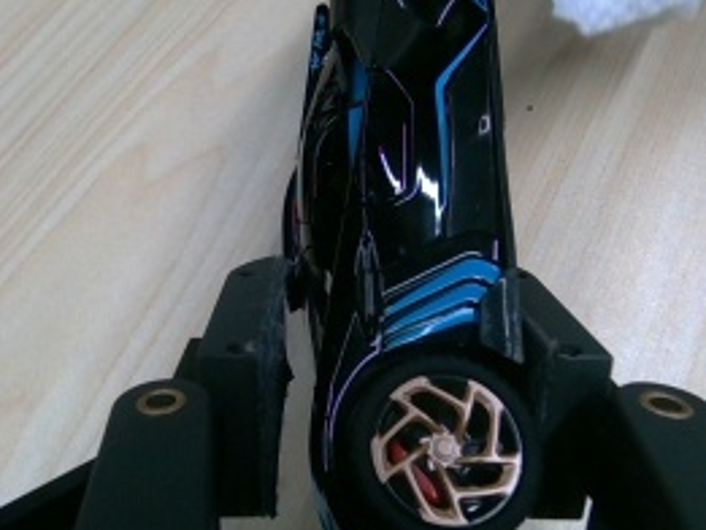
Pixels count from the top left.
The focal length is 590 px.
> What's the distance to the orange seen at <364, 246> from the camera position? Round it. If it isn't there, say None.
None
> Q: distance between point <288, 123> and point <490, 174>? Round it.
approximately 4 inches
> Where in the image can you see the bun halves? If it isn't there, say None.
None
